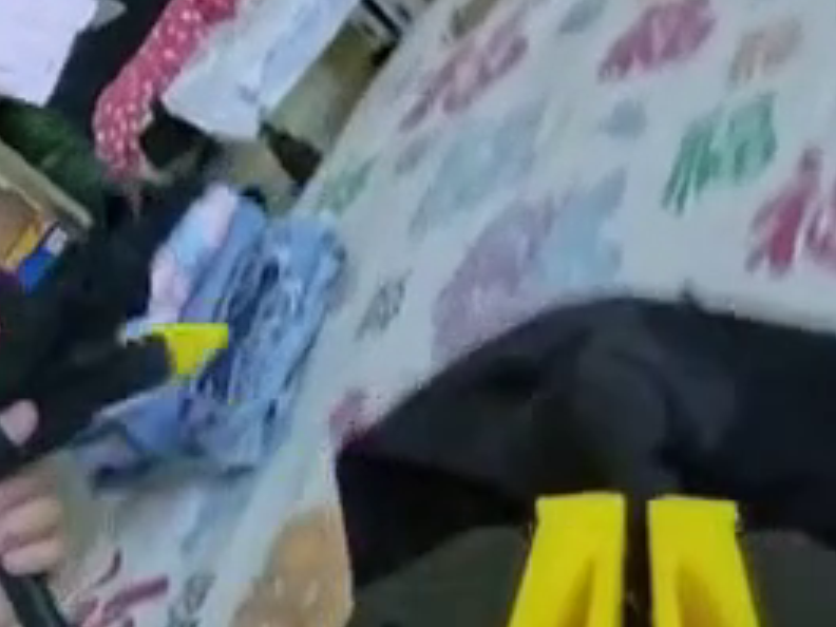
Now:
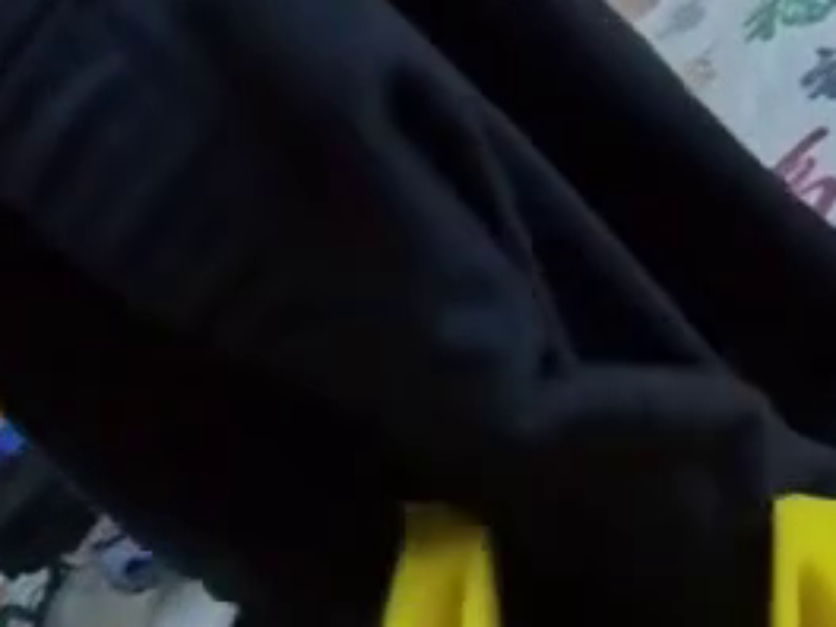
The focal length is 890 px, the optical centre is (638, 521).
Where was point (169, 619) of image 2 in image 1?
[133, 525]
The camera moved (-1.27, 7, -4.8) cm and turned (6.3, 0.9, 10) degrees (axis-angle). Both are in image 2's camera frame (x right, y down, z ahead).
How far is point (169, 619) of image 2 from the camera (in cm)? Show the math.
Same point in image 1: (133, 525)
Lens distortion: too large to triangulate
Estimated depth ≈ 78.6 cm
